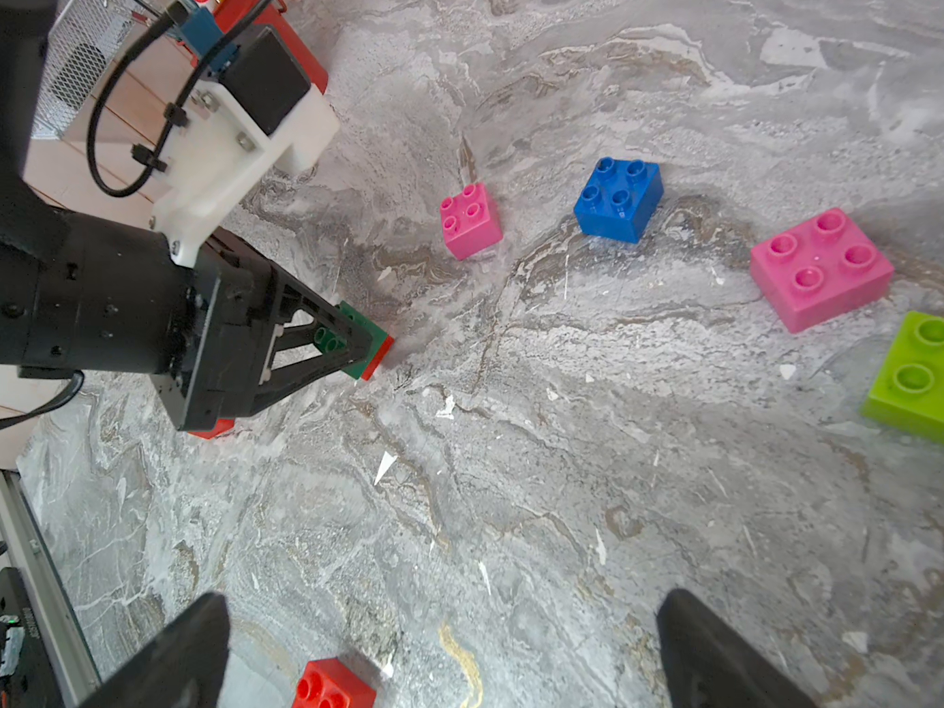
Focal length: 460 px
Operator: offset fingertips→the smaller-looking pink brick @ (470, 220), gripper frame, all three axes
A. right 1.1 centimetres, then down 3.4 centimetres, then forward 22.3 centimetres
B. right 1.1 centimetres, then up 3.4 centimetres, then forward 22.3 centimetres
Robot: B
